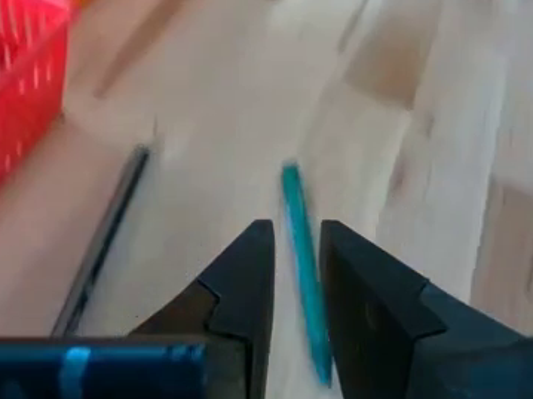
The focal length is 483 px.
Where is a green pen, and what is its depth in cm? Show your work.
Position in the image: (300, 267)
Opposite edges: (286, 164), (326, 386)
Apparent size = sqrt((326 - 286)^2 + (386 - 164)^2) = 226 px
Physical size: about 8.8 cm
Distance from the camera = focal length * physical size / apparent size = 483 * 8.8 / 226 = 18.8 cm
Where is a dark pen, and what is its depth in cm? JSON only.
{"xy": [103, 254], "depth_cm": 17.9}
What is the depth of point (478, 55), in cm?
27.2
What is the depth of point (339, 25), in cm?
27.0
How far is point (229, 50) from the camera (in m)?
0.247
